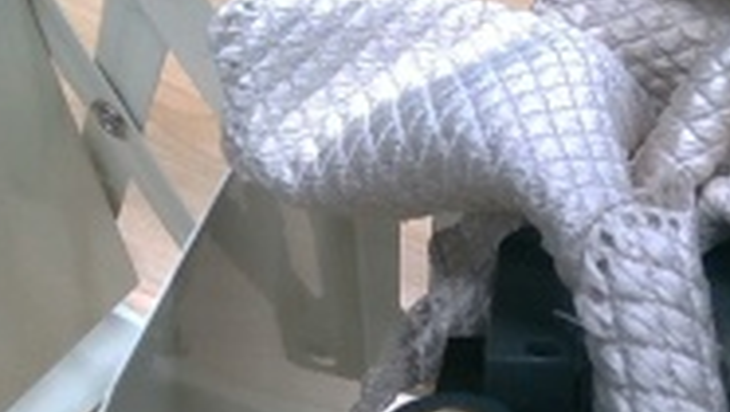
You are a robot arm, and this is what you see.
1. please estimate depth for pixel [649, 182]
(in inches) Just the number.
3.4
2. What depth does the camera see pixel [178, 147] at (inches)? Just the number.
12.8
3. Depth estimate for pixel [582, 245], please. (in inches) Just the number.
3.2
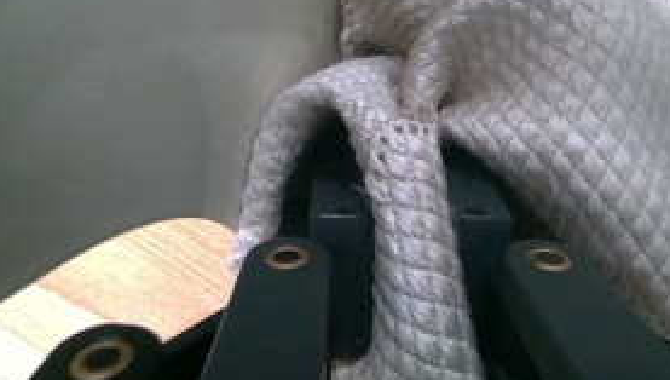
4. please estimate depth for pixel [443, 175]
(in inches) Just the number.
3.2
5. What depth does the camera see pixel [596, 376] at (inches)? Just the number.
2.1
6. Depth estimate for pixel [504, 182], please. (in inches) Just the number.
3.5
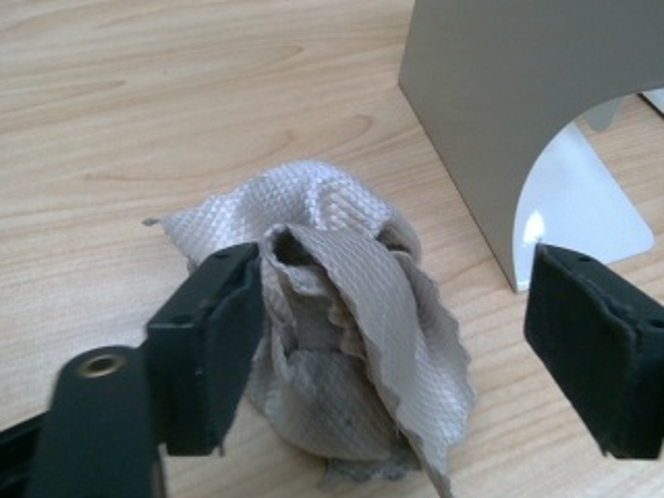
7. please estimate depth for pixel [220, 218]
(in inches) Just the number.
6.5
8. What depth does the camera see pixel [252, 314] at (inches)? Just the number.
3.6
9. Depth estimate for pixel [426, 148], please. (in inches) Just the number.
9.1
